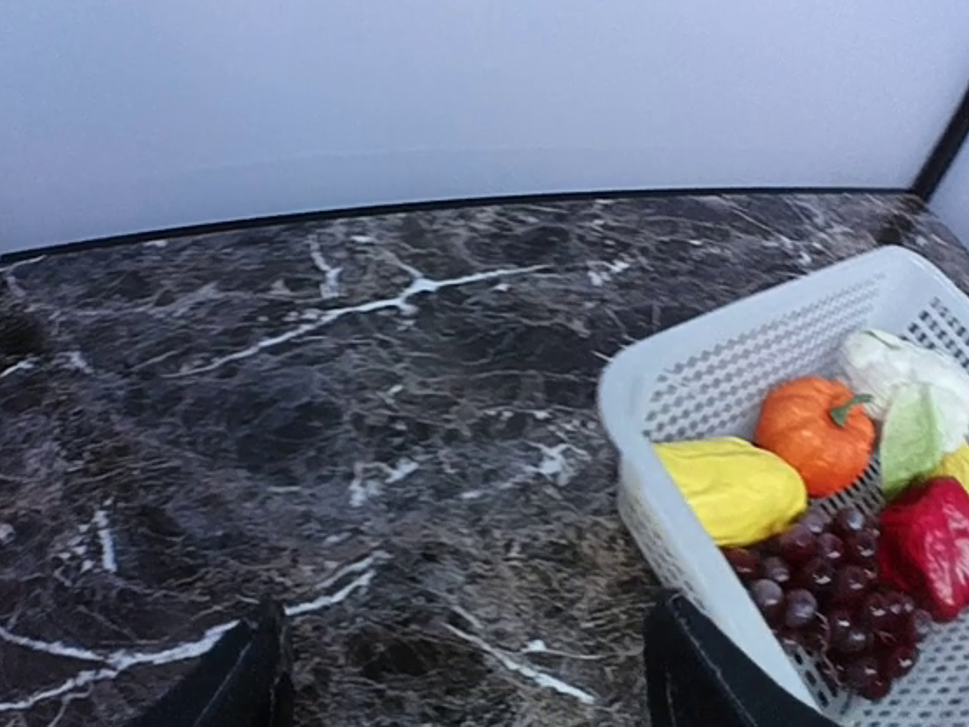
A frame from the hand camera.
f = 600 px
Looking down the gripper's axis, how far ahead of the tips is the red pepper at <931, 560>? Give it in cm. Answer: Around 10.8 cm forward.
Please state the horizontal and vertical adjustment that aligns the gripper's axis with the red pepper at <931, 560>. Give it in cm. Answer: The gripper should go 27.2 cm to the right and 14.6 cm down.
